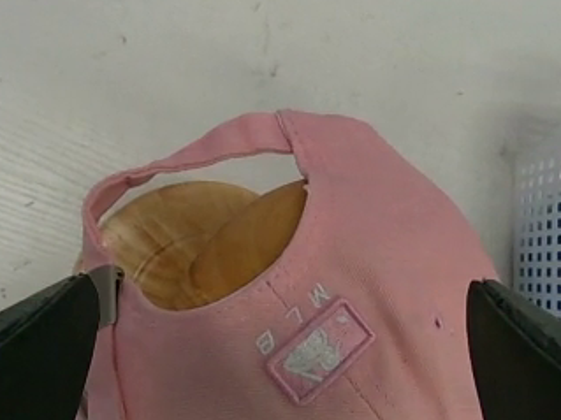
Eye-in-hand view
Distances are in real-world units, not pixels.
The point at (359,190) lies at a distance from the point at (435,169) of about 28.2 centimetres.
Weighing the point at (435,169) against the point at (359,190) for camera distance, the nearer is the point at (359,190).
The Euclidean distance from the point at (342,362) to the point at (123,382) measures 6.7 centimetres.
The straight-line distance between the point at (329,141) and the point at (437,34) is 29.8 centimetres.
